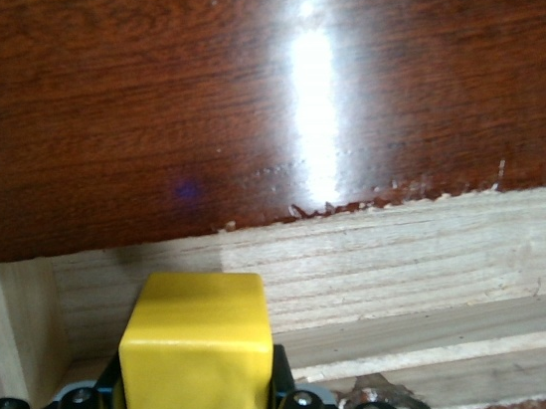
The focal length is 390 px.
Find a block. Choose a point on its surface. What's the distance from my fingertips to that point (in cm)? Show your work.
Where the fingertips would meet: at (204, 365), depth ≈ 16.4 cm
Block: at (195, 345), depth ≈ 12.8 cm
Forward = object depth - fingertip depth = 12.8 - 16.4 = -3.6 cm
Right of the fingertips ≈ -0.1 cm
Down from the fingertips ≈ -2.0 cm
Straight-line distance = √(forward² + right² + down²) = √((-3.6)² + (-0.1)² + (-2.0)²) = 4.1 cm
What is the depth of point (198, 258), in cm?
21.3
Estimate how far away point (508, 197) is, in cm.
22.2
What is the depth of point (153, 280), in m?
0.167
